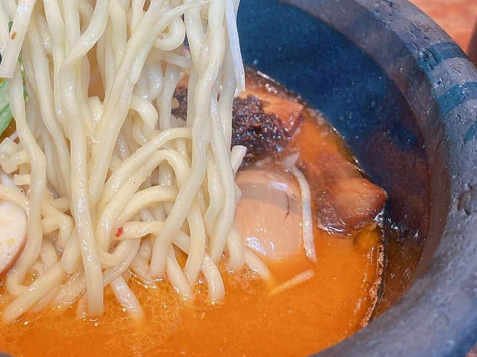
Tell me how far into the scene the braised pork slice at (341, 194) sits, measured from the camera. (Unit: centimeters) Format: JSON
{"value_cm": 30.1}

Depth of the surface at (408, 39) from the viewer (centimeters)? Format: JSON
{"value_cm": 28.0}

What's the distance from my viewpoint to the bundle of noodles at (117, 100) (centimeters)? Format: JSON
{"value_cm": 27.4}

